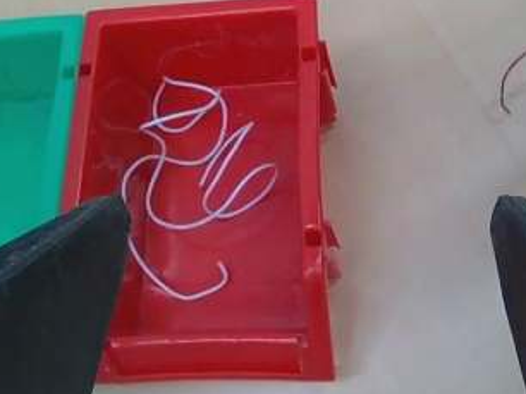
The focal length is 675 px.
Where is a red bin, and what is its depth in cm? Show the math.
Pixel: (297, 25)
Edge pixels: (196, 2), (204, 379)
Size in pixels = sqrt((204 - 196)^2 + (379 - 2)^2) = 377 px
Actual size ≈ 18.0 cm
Depth = focal length * actual size / size in pixels = 675 * 18.0 / 377 = 32.2 cm
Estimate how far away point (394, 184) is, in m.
0.372
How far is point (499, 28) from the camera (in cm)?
40.0
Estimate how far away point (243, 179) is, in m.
0.374
